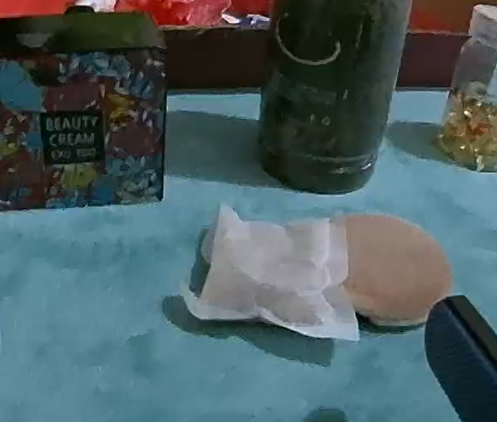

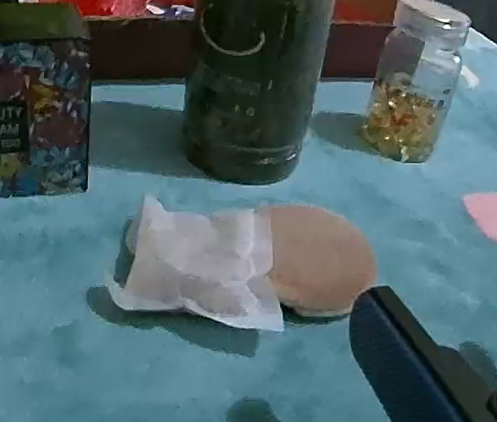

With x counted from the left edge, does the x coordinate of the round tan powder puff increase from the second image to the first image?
Yes
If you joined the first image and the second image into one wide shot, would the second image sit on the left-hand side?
No
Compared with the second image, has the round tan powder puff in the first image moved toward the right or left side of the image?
Right
